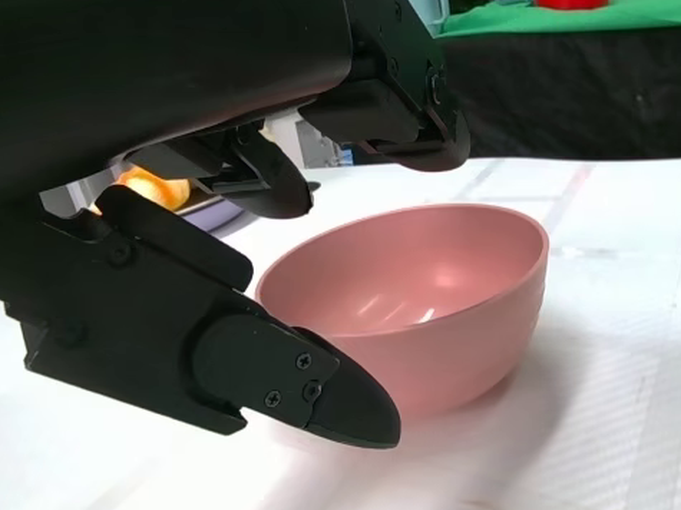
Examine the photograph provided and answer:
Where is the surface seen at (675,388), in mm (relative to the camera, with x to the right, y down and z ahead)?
(126, 51, 211)

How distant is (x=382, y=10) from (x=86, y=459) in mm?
237

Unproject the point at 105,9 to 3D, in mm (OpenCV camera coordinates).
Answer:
(-27, -28, 64)

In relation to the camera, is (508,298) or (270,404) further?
(508,298)

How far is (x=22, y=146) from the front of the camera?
63mm

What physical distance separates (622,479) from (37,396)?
0.298 meters

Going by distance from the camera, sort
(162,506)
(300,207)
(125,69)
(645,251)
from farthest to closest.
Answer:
1. (645,251)
2. (162,506)
3. (300,207)
4. (125,69)

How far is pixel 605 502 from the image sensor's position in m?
0.173

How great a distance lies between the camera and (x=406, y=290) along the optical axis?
282mm

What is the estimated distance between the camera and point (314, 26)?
8.5 cm

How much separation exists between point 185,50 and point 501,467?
0.576 feet

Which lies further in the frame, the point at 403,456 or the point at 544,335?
the point at 544,335

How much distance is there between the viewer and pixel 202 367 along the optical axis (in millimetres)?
97

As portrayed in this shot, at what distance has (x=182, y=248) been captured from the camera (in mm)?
103

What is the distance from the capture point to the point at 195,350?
0.097 m

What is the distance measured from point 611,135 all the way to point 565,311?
0.533m

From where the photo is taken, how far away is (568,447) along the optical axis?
19.7 cm

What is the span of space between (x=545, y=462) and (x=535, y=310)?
2.07 inches

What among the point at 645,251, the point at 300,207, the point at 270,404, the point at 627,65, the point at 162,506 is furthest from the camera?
the point at 627,65

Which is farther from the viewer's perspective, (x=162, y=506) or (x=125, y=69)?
(x=162, y=506)

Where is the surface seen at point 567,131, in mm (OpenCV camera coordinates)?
(310, -170, 756)

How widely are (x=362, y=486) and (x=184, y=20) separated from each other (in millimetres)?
175

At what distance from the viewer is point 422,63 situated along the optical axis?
122mm
